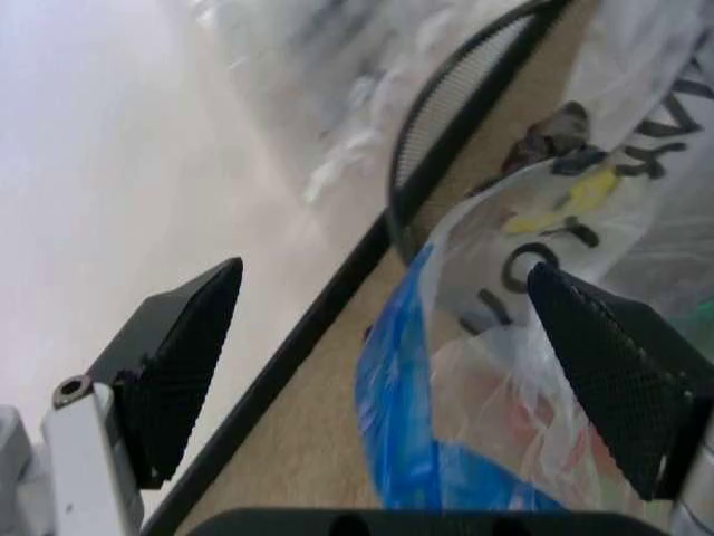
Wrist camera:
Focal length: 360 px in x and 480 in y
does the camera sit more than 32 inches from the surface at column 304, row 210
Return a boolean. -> false
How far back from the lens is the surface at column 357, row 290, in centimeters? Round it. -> 59
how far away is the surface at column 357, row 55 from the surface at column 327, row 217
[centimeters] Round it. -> 18
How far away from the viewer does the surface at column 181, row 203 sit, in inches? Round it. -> 16
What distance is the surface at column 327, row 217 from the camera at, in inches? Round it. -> 20
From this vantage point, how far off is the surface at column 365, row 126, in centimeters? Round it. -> 40
